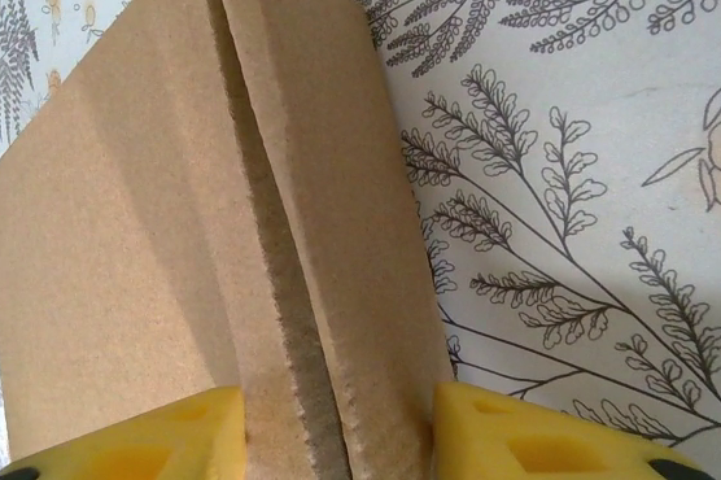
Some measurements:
**Is the box at pixel (196,225) positioned less than 7 cm from the arm's fingertips? (yes/no)**
yes

